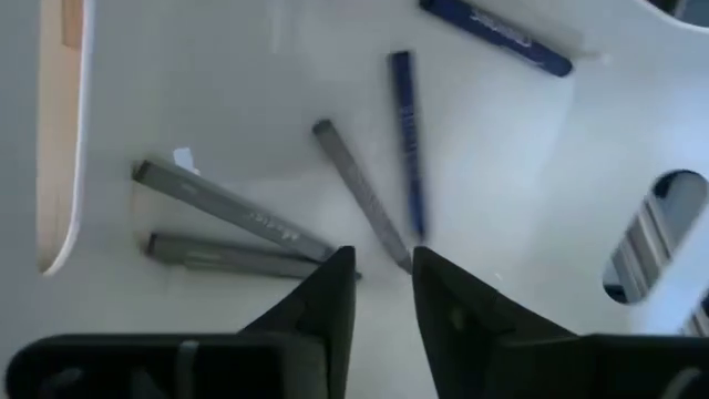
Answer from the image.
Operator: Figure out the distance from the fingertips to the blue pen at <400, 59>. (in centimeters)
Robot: 7.5 centimetres.
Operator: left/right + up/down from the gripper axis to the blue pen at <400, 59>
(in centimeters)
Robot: Right by 0.6 centimetres, up by 6.0 centimetres.
